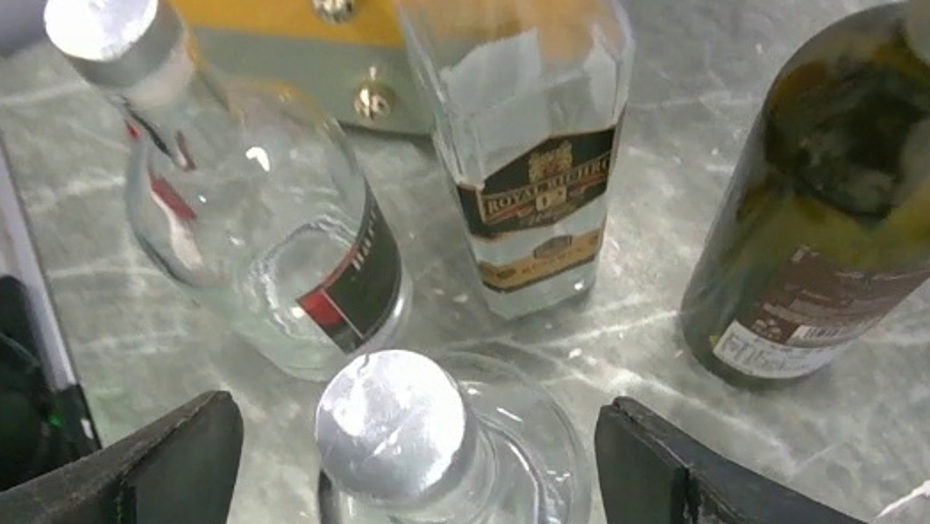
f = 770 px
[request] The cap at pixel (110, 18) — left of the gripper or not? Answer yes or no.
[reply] Yes.
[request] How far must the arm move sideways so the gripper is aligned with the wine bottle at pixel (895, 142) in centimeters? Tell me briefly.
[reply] 12.3 cm right.
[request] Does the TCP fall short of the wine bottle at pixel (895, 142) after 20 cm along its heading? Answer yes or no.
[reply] No.
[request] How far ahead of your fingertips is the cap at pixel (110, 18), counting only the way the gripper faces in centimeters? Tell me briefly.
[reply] Estimated 11.4 cm.
